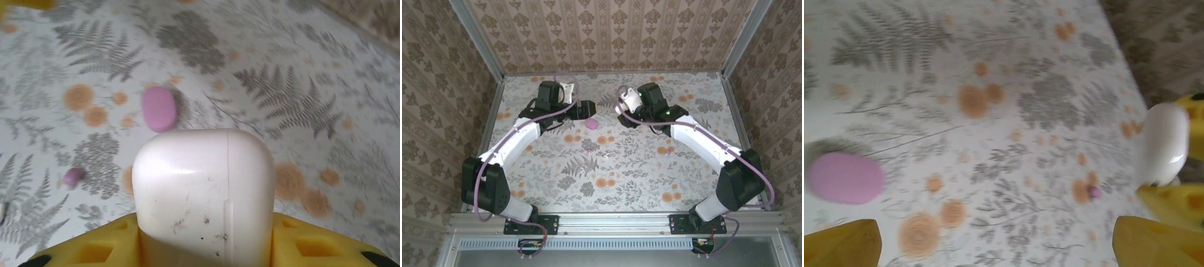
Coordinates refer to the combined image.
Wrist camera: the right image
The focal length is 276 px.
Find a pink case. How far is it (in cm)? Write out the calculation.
Position in the image: (845, 178)
Endpoints: (843, 203), (851, 153)
Size in the image = √((851 − 843)² + (203 − 153)²) = 51 px
True size ≈ 4.2 cm
Depth = focal length × true size ÷ size in the image = 276 × 4.2 ÷ 51 = 22.7 cm
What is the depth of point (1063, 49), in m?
0.523
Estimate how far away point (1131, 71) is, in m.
0.719
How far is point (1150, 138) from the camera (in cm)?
15.2
